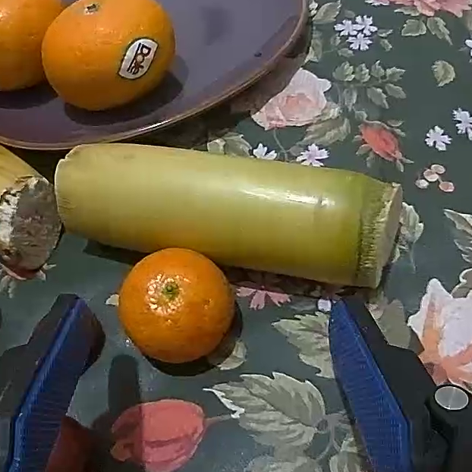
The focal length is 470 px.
**Question:** where is the plate at (234,4) relative to the tangerine at (175,299) in camera left/right, up/down, forward/back terms?
Options: right by 1.0 inches, up by 5.3 inches, forward by 5.1 inches | right by 1.0 inches, down by 5.3 inches, forward by 5.1 inches | left by 1.0 inches, up by 5.3 inches, forward by 5.1 inches | left by 1.0 inches, down by 5.3 inches, forward by 5.1 inches
**Answer:** right by 1.0 inches, up by 5.3 inches, forward by 5.1 inches

**Question:** Is a finger opening of 0.9 inches too small for the tangerine?
Options: No | Yes
**Answer:** Yes

